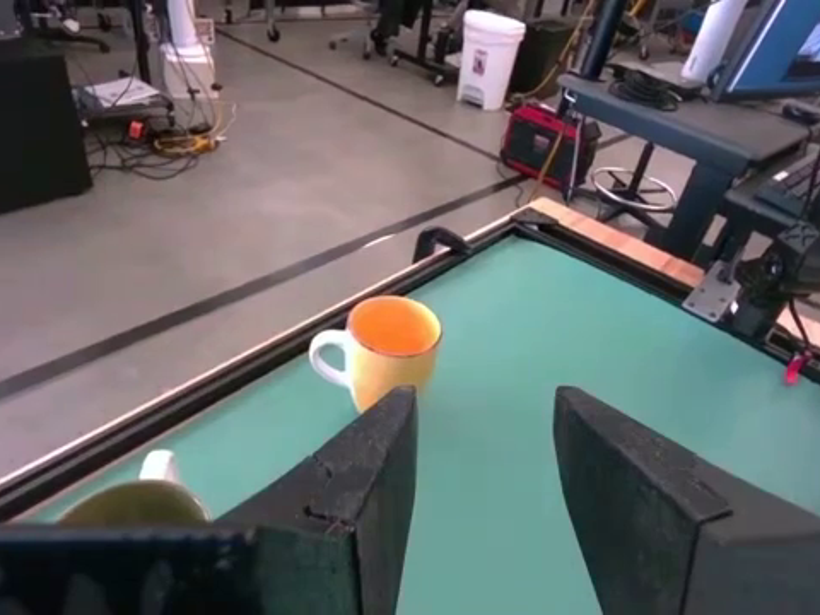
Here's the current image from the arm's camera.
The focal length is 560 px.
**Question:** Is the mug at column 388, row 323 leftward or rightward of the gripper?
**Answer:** left

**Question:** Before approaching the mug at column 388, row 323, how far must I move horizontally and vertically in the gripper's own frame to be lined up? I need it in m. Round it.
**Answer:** 0.06 left, then 0.14 down

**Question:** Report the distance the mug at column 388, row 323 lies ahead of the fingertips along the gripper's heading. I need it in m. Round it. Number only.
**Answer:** 0.41

